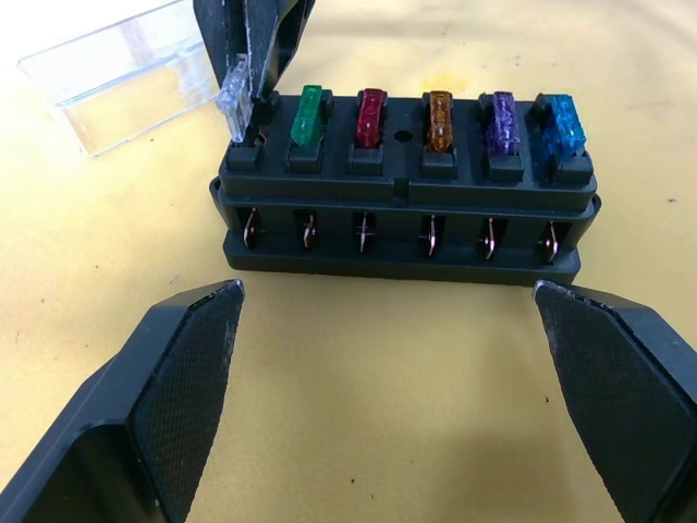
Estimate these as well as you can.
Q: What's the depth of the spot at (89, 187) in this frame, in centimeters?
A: Looking through the camera, the spot at (89, 187) is about 15.1 cm away.
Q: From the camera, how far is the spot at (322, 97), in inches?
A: Looking through the camera, the spot at (322, 97) is about 4.8 in away.
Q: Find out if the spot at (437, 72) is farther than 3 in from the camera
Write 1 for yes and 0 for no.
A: 1
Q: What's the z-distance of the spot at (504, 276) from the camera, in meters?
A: The spot at (504, 276) appears at a camera distance of 0.120 m.
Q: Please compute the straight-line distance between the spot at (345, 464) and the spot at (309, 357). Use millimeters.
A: The straight-line distance between the spot at (345, 464) and the spot at (309, 357) is 27 mm.
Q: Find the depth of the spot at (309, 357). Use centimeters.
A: Measured from the camera, the spot at (309, 357) is 11.1 cm away.
